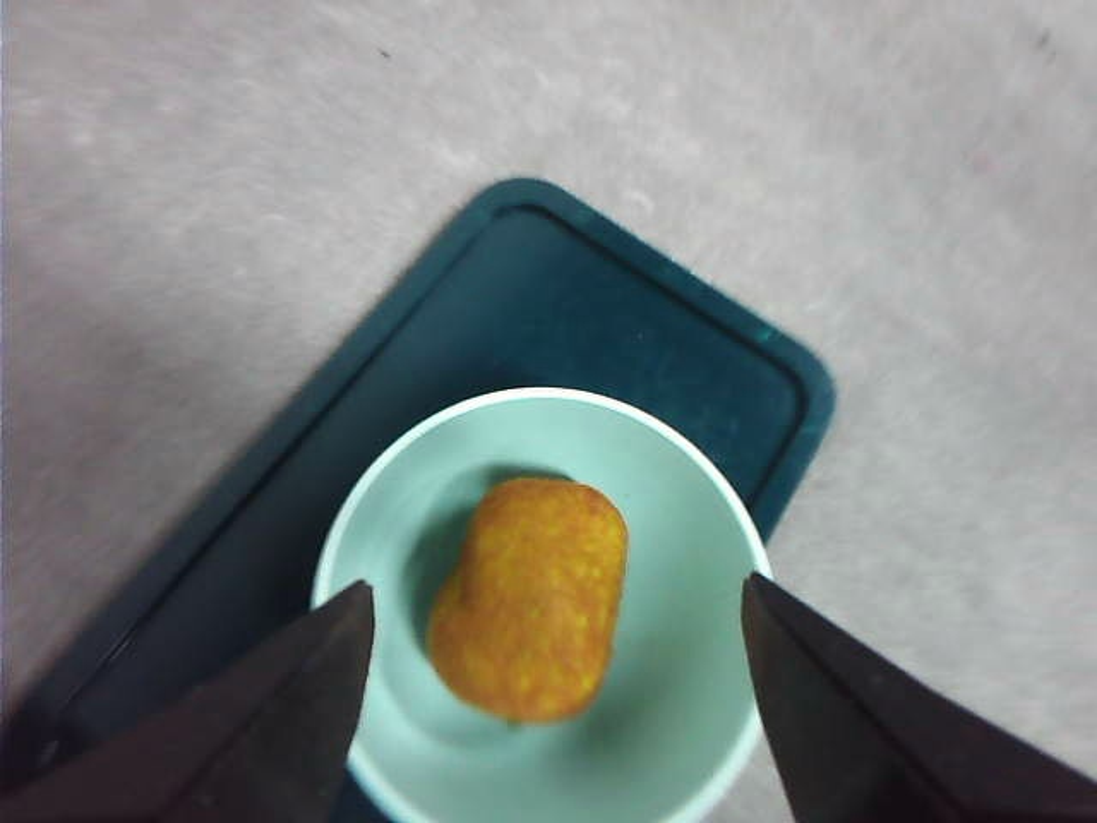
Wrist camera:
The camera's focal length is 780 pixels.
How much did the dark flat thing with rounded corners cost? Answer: Can't tell from the photo.
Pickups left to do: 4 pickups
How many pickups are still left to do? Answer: 4 pickups
Would a 0.027 meters slot accommodate the ochre-brown fruit seen at (528,597) widthwise? Return a boolean. Answer: False
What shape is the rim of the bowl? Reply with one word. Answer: Round
How far apart, point to point, are the ochre-brown fruit seen at (528,597) and the teal-green bowl seen at (695,568)? Answer: 0.056 meters.
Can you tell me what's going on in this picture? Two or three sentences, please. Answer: Looking down from above, a pale green bowl holds a lumpy orange-brown item. The bowl is over a dark teal board or tray with rounded corners, on a mottled grey surface. Two dark gripper fingers reach in from the bottom of the view, on either side of the bowl.
